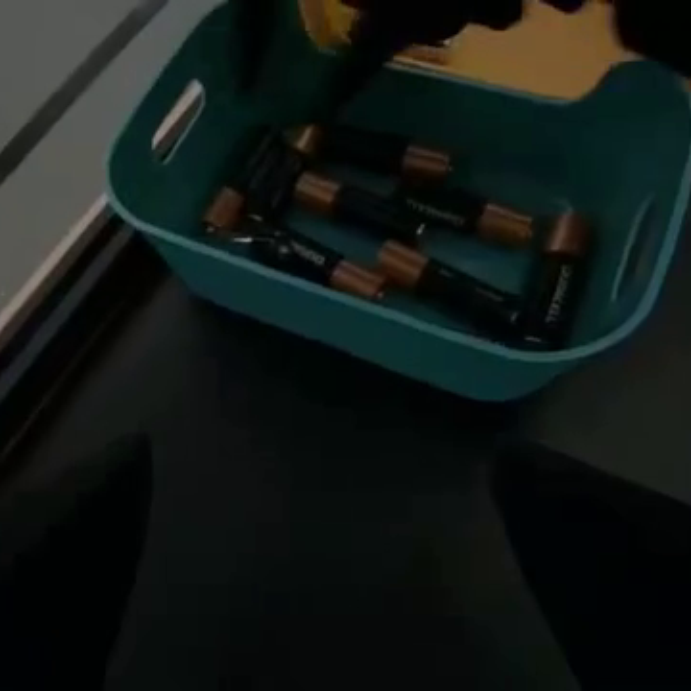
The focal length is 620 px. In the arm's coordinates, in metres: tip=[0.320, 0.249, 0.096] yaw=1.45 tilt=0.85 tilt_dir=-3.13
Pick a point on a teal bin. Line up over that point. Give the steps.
Teal bin: pixel (415, 350)
Spot straight below the gripper: (345, 555)
Offset right in the image: about 0.025 m
Offset up in the image: about 0.046 m
Image right, in the arm's axes = (cos(yaw), sin(yaw)) = (cos(1.45), sin(1.45)) = (0.121, 0.993)
Image up, in the arm's axes = (-sin(yaw), cos(yaw)) = (-0.993, 0.121)
Move = offset right * image right + offset up * image up = 0.025 * (0.121, 0.993) + 0.046 * (-0.993, 0.121) = (-0.043, 0.030) m
Target = tip + move = (0.320, 0.249) + (-0.043, 0.030) = (0.277, 0.279) m
Distance to move = sqrt((-0.043)^2 + 0.030^2) = 0.052 m
Lined up to begin with (within 0.02 m)? 0.052 >= 0.02, so no
